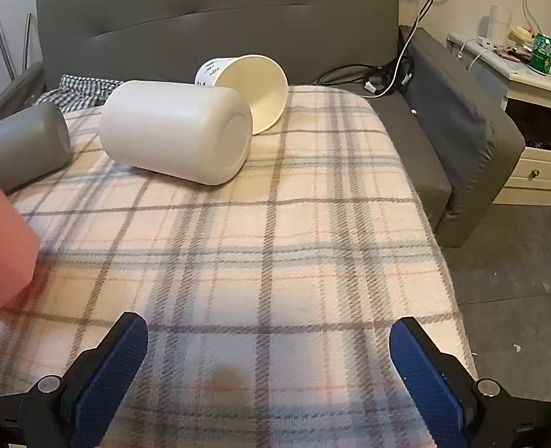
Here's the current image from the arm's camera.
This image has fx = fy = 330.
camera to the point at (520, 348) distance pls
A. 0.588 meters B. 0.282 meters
A.
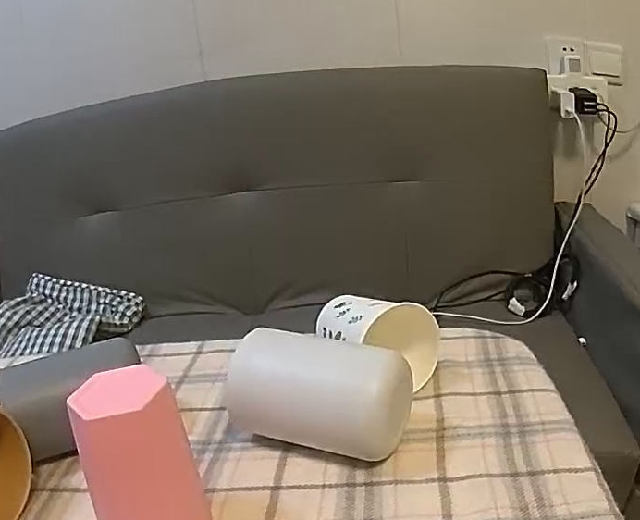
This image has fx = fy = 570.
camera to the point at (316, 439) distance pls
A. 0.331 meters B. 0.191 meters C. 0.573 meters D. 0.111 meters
A.
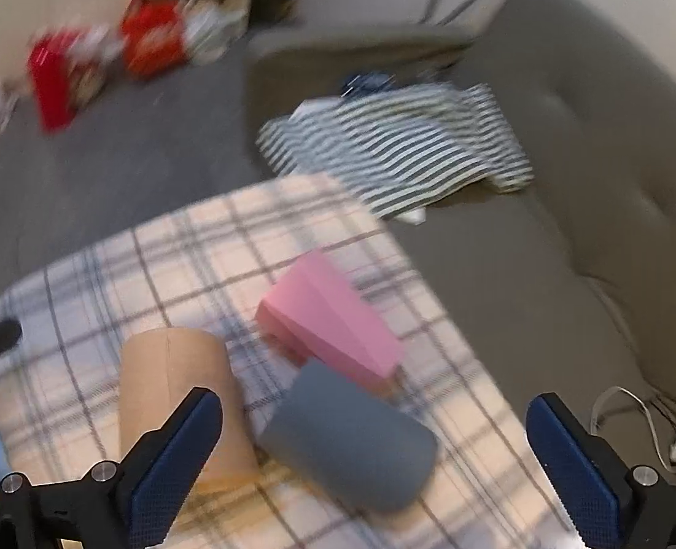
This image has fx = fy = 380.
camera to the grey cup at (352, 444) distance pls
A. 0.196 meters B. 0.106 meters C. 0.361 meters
A.
